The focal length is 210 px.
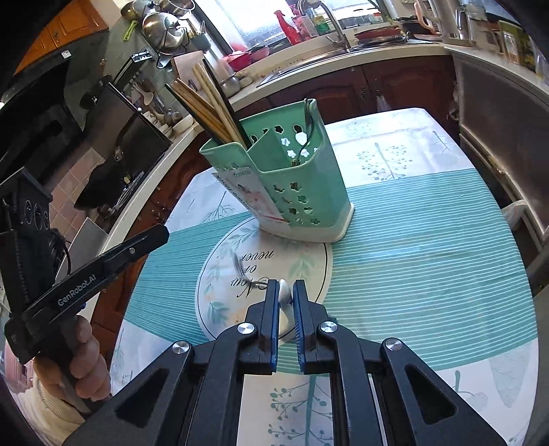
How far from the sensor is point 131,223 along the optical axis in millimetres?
493

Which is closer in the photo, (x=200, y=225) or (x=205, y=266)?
(x=205, y=266)

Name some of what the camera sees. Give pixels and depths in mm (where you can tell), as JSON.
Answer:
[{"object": "fork", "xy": [240, 268], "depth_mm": 269}, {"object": "round placemat", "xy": [308, 260], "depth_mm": 229}, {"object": "white ceramic spoon", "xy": [284, 298]}]

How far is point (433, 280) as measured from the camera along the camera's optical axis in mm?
151

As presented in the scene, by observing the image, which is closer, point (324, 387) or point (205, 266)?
point (324, 387)

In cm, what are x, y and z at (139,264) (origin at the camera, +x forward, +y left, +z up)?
(50.7, 41.6, -8.3)

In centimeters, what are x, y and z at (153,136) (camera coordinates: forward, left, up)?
(71.6, 56.0, 43.4)

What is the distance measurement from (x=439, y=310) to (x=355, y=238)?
0.386ft

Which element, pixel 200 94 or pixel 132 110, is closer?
pixel 200 94

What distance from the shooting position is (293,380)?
156mm

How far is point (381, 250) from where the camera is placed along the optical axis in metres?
0.195

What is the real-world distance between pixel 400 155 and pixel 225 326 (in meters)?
0.334

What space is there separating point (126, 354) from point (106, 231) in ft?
1.308

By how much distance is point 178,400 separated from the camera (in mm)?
44

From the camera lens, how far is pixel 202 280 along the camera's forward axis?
0.945ft

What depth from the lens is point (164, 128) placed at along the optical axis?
85.4 centimetres

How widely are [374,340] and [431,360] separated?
0.182 ft

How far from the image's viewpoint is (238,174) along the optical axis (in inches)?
8.07
